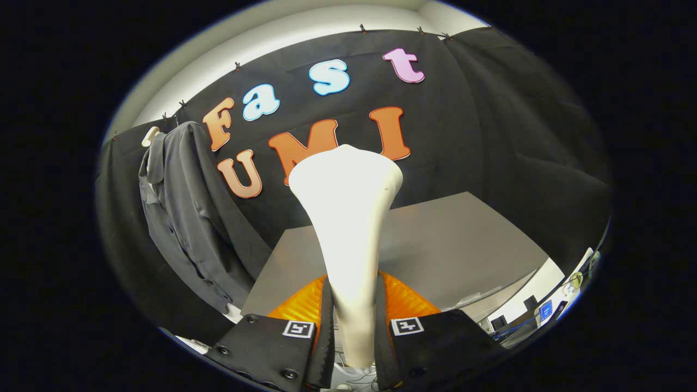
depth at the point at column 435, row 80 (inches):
28
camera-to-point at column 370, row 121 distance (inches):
34
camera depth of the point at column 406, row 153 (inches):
37
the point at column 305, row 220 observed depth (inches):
46
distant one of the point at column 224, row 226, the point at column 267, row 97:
point at column 267, row 97
